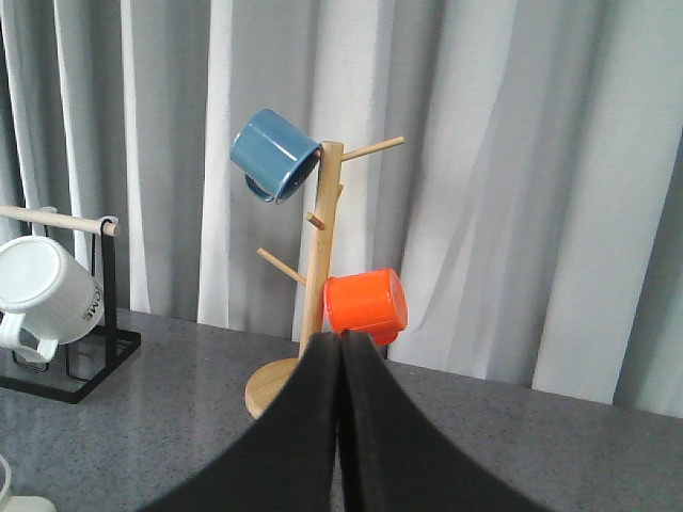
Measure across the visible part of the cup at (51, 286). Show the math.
Physical size ~ 12.3 cm
Edges: (51, 239), (51, 358)
Apparent size = 358 - 239 = 119 px
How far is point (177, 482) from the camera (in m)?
0.467
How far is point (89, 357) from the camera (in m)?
0.616
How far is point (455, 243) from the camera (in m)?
0.624
